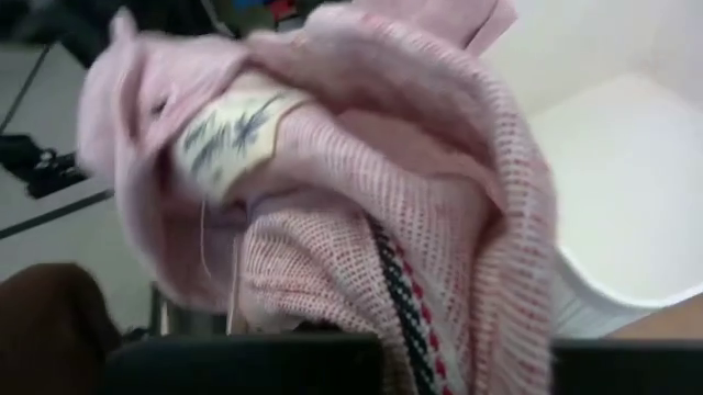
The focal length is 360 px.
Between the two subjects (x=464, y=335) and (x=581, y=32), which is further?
(x=581, y=32)

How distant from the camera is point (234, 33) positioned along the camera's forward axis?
2440 millimetres

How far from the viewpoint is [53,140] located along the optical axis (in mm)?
2245

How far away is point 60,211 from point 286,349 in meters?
2.342

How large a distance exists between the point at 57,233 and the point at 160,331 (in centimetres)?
177.2

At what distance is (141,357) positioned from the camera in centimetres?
3.5

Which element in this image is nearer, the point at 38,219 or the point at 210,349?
the point at 210,349

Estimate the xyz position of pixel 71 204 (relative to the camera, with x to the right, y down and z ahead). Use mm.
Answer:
(-1467, 26, 1842)

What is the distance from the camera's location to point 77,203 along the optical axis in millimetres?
1831

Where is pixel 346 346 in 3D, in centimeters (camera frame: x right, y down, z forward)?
(-0.1, 1.5, 3.5)

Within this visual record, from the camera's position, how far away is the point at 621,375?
0.036m

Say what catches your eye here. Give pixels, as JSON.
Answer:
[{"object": "bunched cloth", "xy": [363, 252]}, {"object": "neck label", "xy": [237, 125]}]

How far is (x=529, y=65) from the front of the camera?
37.9 cm

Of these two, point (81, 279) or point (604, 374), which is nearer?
point (604, 374)

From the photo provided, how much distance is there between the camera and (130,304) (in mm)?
1381

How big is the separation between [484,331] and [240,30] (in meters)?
2.796

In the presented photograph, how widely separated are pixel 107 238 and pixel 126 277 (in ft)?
0.943

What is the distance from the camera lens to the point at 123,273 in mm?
1478
